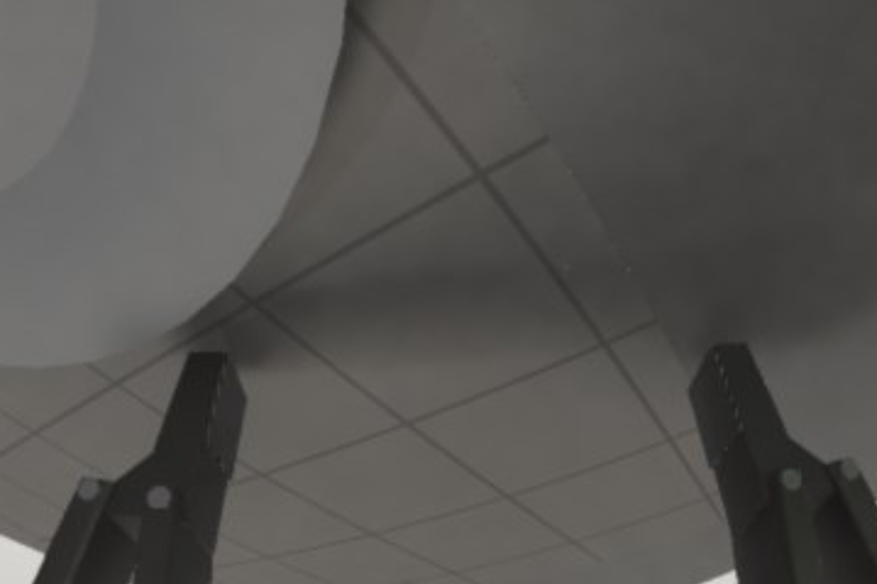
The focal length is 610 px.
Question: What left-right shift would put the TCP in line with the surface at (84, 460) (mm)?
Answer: I need to move sideways to line up with the surface at (84, 460), and the move is 125 mm to the left.

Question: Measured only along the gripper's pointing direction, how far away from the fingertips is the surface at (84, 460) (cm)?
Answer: Looking down the gripper's axis, the fingertips are behind the surface at (84, 460) by 0.6 cm.

